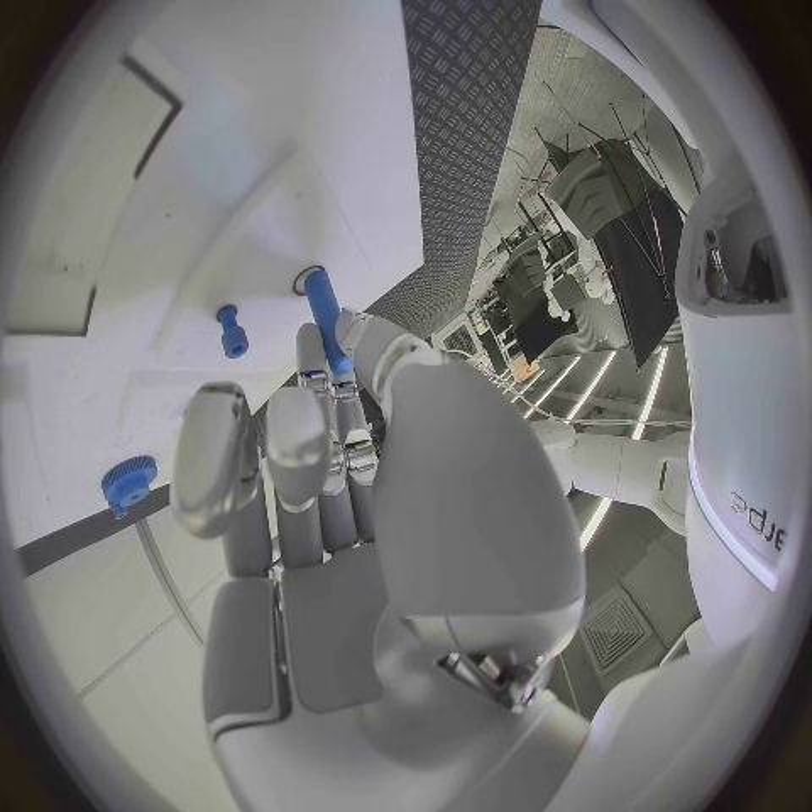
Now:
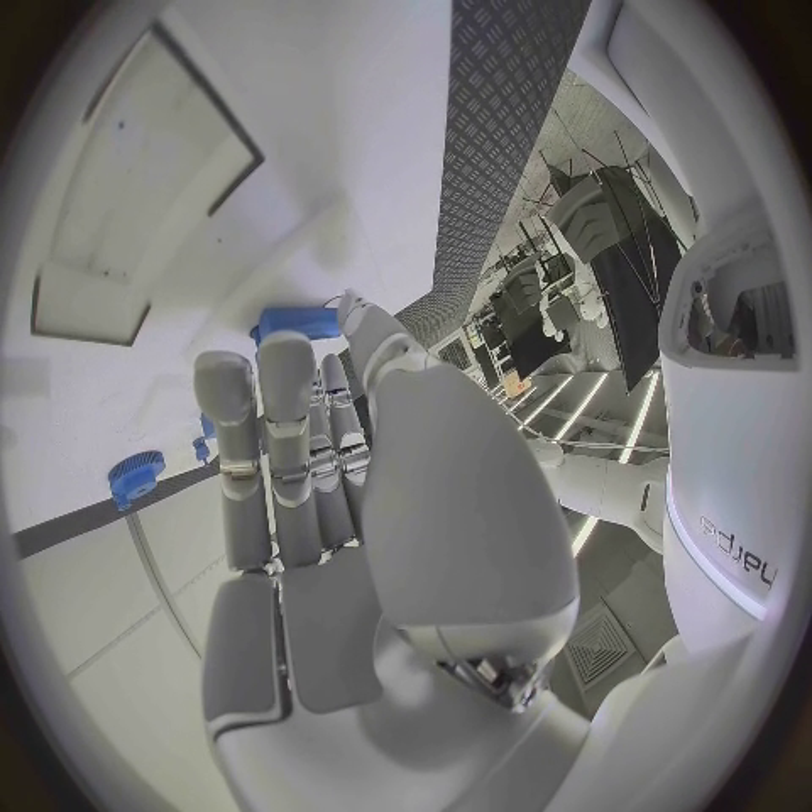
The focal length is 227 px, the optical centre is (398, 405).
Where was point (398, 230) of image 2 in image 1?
[374, 187]
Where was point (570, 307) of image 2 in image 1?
[576, 285]
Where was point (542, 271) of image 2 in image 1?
[544, 251]
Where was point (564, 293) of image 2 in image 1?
[568, 272]
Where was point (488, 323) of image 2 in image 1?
[492, 309]
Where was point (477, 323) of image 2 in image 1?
[482, 309]
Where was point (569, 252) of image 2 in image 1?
[571, 230]
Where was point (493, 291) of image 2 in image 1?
[496, 276]
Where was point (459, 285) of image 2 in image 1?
[456, 258]
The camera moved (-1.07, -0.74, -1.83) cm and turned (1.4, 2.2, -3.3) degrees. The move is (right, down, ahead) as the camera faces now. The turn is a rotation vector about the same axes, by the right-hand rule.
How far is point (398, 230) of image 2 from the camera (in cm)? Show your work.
Match in image 1: (374, 187)
Lens distortion: too large to triangulate
Depth by eye ≈ 11.3 cm
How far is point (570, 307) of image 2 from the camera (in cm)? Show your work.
Match in image 1: (576, 285)
Lens distortion: too large to triangulate
Depth by eye ≈ 168.4 cm
